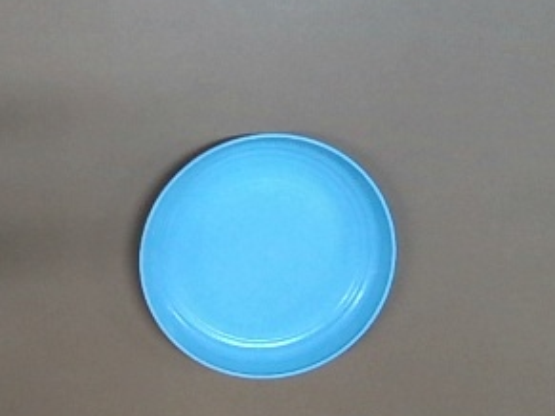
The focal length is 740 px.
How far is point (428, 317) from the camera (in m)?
0.60
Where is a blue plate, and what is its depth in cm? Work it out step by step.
Position in the image: (267, 256)
Endpoints: (140, 255), (395, 255)
Apparent size = 395 - 140 = 255 px
True size ~ 19.7 cm
Depth = focal length * true size / apparent size = 740 * 19.7 / 255 = 57.2 cm
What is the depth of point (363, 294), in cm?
58.3
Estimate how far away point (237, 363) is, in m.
0.58
